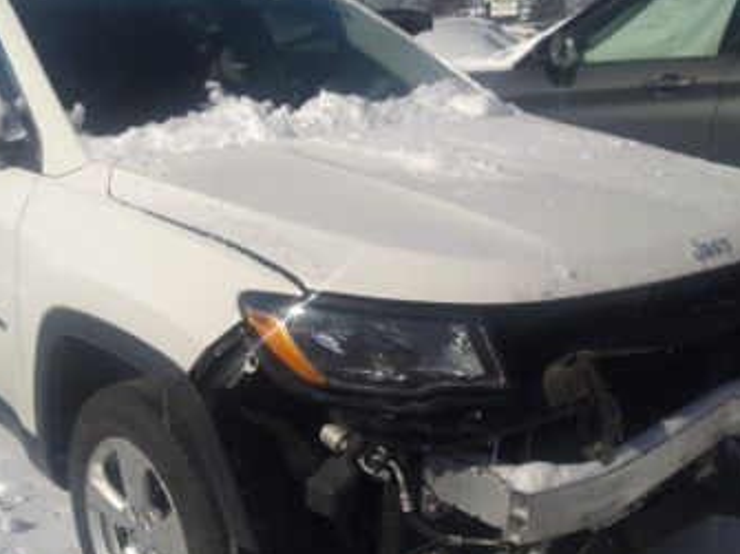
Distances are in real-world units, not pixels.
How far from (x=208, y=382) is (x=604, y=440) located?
2.91 ft

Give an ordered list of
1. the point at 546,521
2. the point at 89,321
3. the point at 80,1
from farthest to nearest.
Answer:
the point at 80,1, the point at 89,321, the point at 546,521

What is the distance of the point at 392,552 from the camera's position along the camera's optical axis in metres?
2.29

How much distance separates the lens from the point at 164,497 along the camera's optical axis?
262cm

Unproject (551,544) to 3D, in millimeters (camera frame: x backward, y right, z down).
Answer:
(-2411, 422, 626)

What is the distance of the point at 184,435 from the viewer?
7.88 ft

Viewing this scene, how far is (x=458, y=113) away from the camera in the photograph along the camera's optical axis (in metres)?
3.77

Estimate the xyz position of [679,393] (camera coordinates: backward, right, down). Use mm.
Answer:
(-2636, 774, 297)

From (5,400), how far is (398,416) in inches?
67.0

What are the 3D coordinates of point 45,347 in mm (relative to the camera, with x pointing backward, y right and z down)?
(-2860, -924, 200)

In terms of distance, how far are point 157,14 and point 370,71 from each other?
32.7 inches

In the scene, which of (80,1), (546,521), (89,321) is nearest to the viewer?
(546,521)

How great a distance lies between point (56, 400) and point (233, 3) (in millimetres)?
1662

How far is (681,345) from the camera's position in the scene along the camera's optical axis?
2482 mm

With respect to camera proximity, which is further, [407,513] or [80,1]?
[80,1]

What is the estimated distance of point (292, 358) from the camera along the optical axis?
218cm

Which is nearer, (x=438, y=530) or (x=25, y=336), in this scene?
(x=438, y=530)

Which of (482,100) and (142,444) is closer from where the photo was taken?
(142,444)

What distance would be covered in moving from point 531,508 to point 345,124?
1.63 m

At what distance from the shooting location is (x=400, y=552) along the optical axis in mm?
2321

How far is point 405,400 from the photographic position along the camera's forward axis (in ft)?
7.04

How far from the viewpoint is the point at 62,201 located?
9.24 ft

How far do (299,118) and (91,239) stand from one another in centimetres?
92
